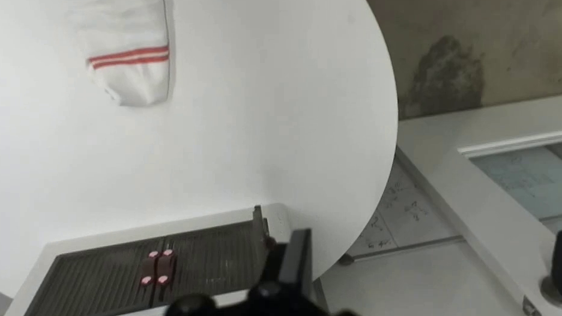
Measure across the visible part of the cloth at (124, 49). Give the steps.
Real span ≈ 12.9 cm
Opposite edges: (85, 63), (167, 34)
Span in the image = sqrt((167 - 85)^2 + (63 - 34)^2) = 87 px
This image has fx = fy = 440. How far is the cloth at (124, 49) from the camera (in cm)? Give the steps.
Distance from the camera = focal length * real span / span in the image = 440 * 12.9 / 87 = 65.2 cm
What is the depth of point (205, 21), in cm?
70.1
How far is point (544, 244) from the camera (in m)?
0.904
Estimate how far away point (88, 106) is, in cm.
72.2
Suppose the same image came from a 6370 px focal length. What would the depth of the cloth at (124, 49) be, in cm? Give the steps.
Distance from the camera = focal length * real span / span in the image = 6370 * 12.9 / 87 = 944.5 cm
